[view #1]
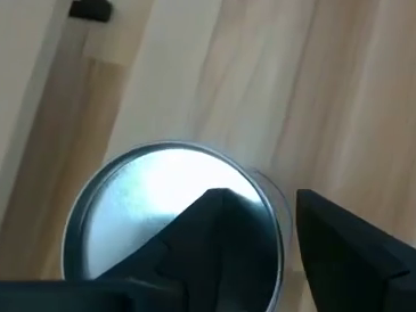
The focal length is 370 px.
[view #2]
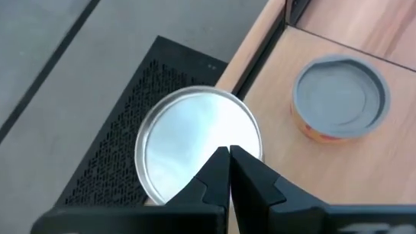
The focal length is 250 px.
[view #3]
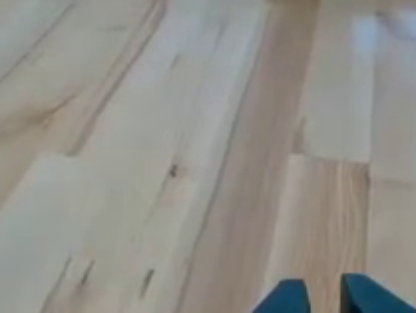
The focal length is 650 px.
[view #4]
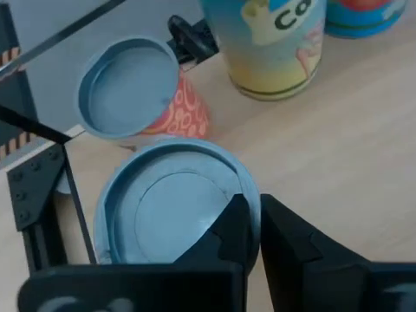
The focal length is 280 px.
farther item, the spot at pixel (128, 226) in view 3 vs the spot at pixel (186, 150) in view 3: The spot at pixel (186, 150) in view 3
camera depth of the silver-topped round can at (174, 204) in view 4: 4.4 inches
